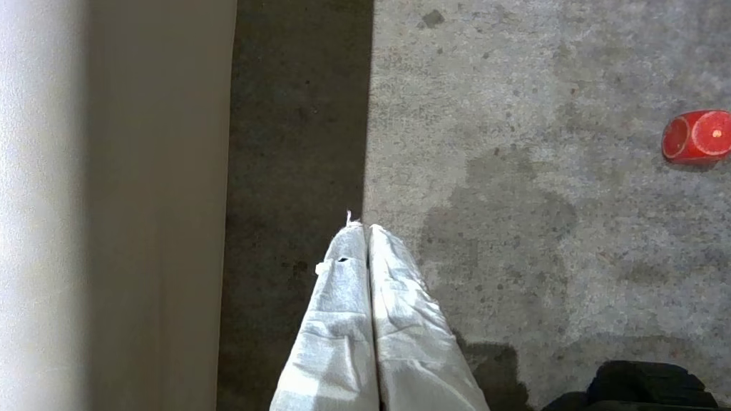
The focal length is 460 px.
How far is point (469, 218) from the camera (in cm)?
55.5
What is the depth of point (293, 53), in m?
0.548
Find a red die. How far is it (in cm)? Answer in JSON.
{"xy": [701, 135], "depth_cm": 49.0}
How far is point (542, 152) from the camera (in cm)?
54.6
